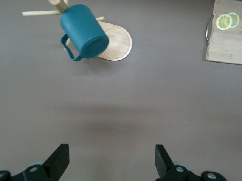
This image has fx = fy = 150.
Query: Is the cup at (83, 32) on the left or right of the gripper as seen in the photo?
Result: left
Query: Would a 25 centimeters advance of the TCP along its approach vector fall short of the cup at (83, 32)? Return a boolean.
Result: False
